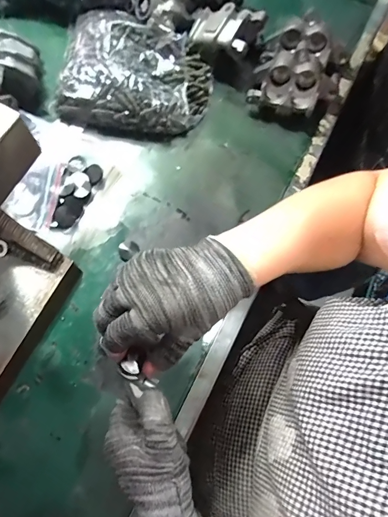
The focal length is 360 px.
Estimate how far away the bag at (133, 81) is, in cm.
46.1
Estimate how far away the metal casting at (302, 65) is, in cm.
47.5
